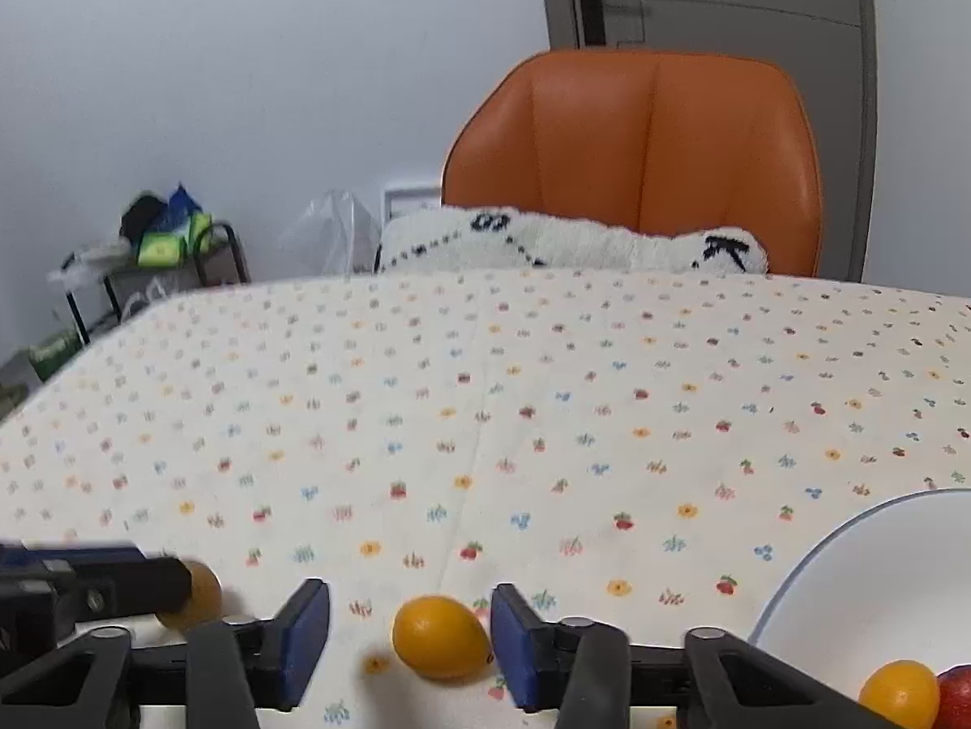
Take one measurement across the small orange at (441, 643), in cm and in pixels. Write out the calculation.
Physical size ≈ 2.4 cm
Edge pixels: (441, 596), (441, 679)
Apparent size = 679 - 596 = 83 px
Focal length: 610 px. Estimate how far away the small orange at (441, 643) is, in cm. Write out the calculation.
Distance from the camera = focal length · physical size / apparent size = 610 · 2.4 / 83 = 17.6 cm
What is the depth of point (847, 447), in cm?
21.5
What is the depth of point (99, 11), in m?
1.37
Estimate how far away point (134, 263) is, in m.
1.71
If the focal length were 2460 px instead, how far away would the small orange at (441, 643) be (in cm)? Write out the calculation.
Distance from the camera = focal length · physical size / apparent size = 2460 · 2.4 / 83 = 71.1 cm
